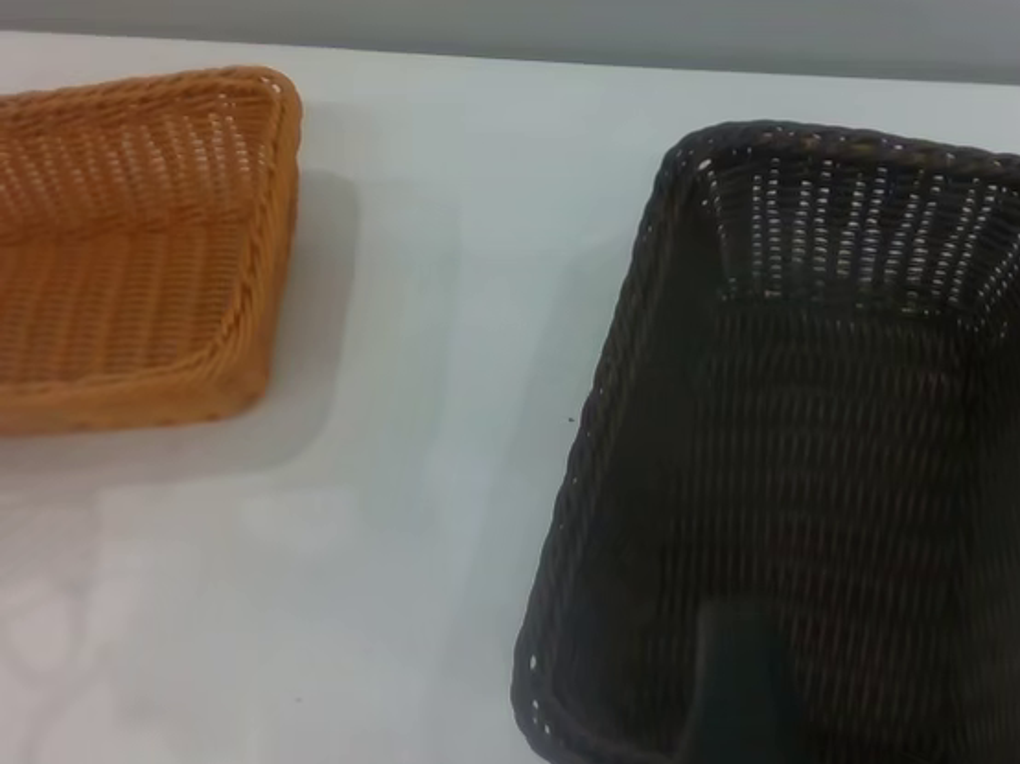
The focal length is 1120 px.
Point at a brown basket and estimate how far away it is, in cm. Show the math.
Pixel: (140, 249)
Edge pixels: (150, 76), (150, 426)
Size in the image = 426 - 76 = 350 px
Actual size ≈ 19.3 cm
Distance from the camera = focal length × actual size / size in the image = 1120 × 19.3 / 350 = 61.8 cm
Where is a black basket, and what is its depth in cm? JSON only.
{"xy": [866, 459], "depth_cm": 52.3}
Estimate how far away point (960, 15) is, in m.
0.708
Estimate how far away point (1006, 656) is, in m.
0.429
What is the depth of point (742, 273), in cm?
57.4
